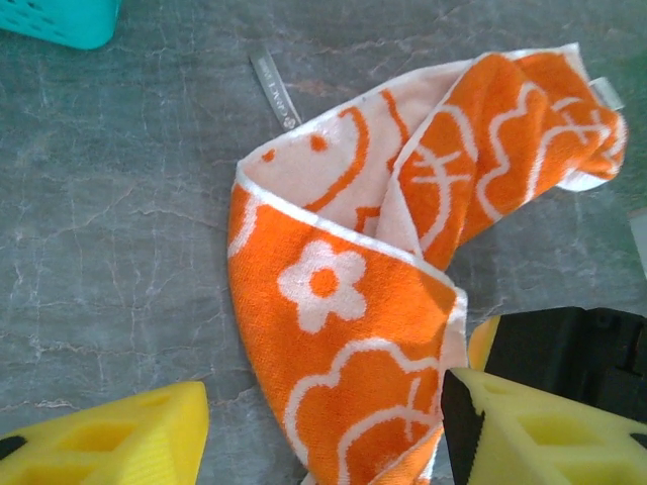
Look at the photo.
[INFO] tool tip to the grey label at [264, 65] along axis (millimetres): 208
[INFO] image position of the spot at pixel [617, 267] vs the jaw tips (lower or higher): higher
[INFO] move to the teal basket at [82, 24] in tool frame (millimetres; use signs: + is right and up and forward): -120, +85, +152
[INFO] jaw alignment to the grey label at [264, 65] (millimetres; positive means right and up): -39, +64
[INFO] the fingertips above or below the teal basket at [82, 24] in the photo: below
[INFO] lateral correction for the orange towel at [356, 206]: right
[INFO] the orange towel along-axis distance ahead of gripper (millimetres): 167
